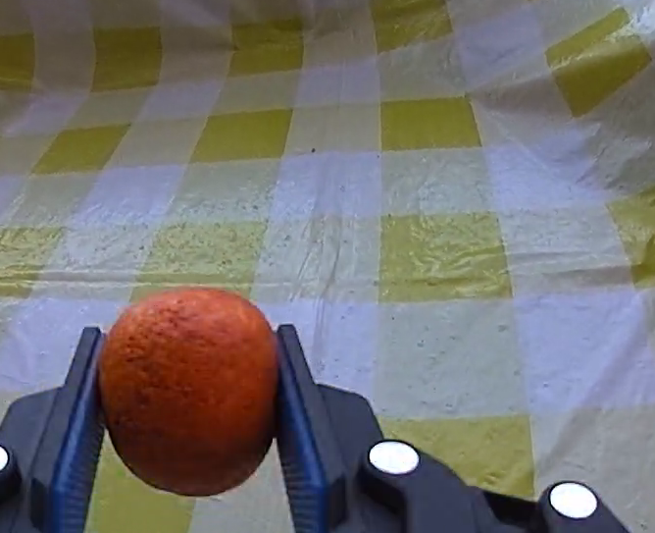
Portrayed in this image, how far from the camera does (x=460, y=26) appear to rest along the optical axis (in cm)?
38.5

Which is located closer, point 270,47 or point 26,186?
point 26,186

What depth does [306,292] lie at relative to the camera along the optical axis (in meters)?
0.261

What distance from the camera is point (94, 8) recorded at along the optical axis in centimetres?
42.1

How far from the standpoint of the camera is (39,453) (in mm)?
76

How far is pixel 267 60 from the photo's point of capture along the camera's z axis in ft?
1.416

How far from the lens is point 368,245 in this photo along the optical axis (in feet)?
0.912

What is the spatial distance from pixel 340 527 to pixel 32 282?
0.847 feet

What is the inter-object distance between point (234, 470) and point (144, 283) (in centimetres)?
19.1

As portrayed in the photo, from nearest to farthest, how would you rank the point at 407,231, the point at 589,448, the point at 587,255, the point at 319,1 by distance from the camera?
the point at 589,448
the point at 587,255
the point at 407,231
the point at 319,1

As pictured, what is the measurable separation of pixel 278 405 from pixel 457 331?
0.478ft

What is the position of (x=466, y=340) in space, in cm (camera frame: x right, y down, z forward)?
(5.5, 2.9, 23.2)

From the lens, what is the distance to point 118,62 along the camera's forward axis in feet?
1.456

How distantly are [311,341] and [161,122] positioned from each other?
220 millimetres

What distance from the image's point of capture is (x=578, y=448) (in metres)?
0.192

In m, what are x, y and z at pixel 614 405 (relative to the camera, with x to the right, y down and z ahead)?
(0.107, 0.052, 0.200)

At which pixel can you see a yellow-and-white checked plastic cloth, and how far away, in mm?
(489, 189), 296 mm

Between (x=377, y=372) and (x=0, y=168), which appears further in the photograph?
(x=0, y=168)
